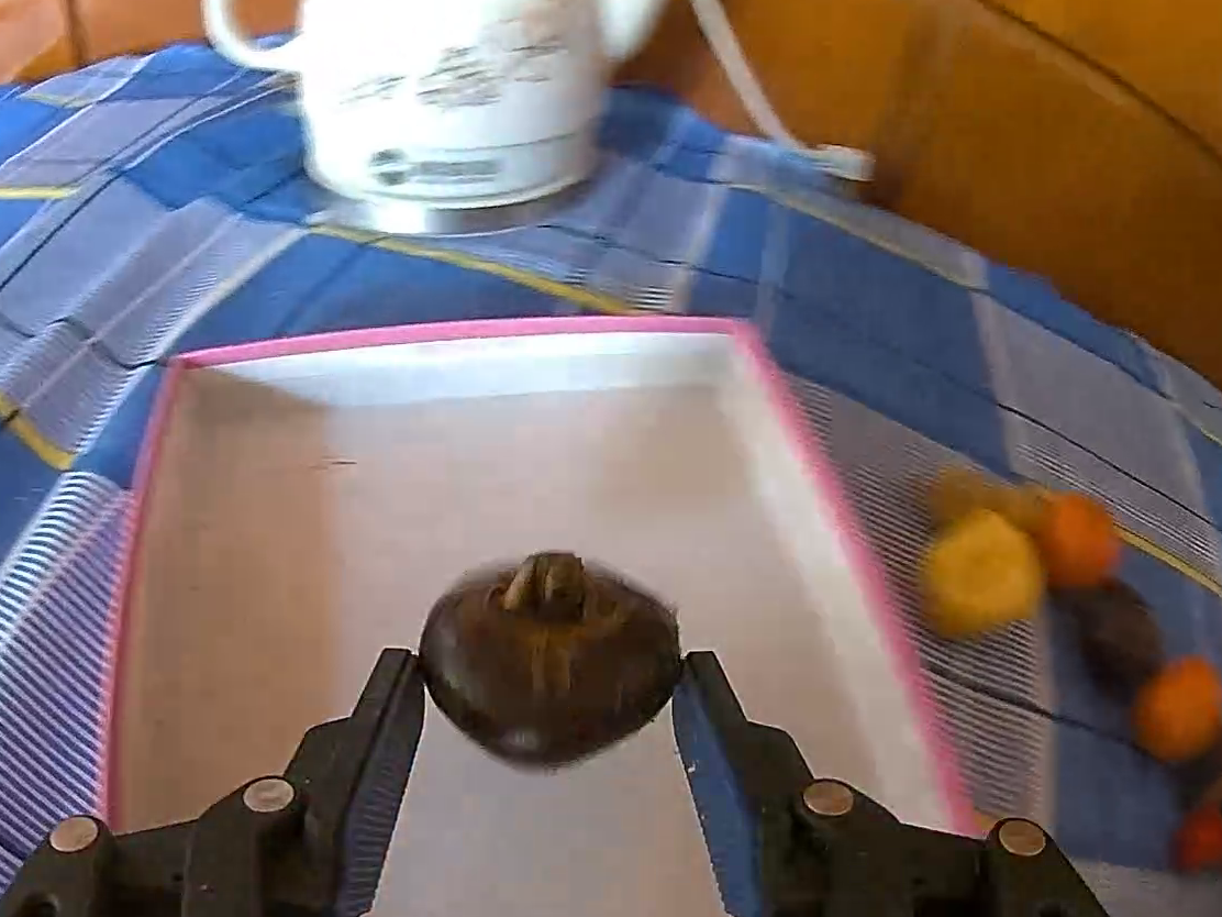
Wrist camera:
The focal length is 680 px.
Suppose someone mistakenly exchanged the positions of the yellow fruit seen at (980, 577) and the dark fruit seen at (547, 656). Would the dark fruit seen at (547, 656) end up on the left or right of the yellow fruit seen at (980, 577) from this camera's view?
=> right
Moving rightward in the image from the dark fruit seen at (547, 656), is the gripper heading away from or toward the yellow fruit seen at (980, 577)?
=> toward
